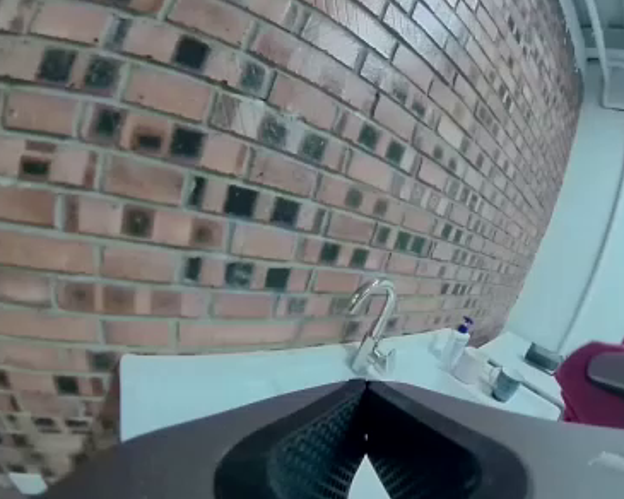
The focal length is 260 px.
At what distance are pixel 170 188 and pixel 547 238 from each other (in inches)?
73.27

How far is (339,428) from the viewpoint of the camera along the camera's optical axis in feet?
0.271

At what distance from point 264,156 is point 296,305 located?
0.954ft

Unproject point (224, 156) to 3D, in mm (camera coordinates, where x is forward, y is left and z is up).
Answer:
(370, 130, 136)

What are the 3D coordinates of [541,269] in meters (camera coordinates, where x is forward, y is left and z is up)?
(1.218, -1.417, -0.112)

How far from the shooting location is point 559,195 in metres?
1.150

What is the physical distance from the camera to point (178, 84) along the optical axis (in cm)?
30.6

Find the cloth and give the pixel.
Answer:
[587, 395]

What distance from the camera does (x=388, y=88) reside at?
0.440 meters

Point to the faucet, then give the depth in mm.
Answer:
(371, 339), 569 mm

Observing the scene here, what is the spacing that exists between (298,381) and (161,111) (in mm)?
518

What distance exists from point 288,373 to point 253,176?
15.04 inches

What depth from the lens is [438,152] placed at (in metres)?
0.560

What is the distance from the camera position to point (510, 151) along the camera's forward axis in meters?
0.720

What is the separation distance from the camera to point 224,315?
1.493 ft

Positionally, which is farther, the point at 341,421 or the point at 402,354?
the point at 402,354

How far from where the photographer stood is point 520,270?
1172 millimetres

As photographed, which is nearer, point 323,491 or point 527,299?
point 323,491

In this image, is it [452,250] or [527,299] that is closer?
[452,250]
